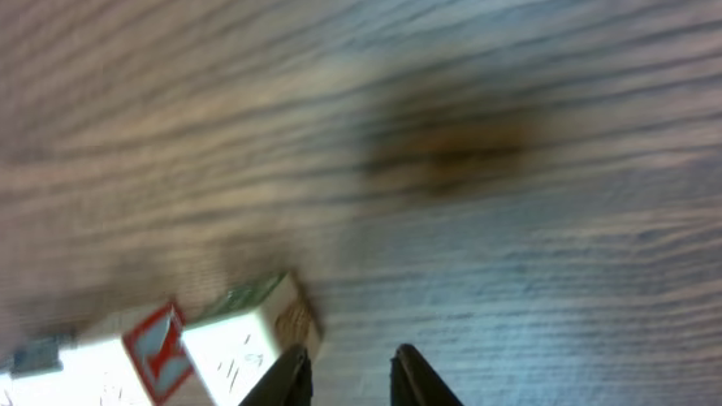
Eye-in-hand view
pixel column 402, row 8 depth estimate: 0.12 metres.
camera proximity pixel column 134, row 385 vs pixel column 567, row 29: Pixel column 567, row 29.
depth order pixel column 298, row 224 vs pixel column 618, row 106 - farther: Pixel column 298, row 224.
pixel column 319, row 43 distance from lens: 0.13 metres.
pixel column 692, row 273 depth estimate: 0.12 metres.
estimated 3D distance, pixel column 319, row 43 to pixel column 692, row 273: 0.13 metres.
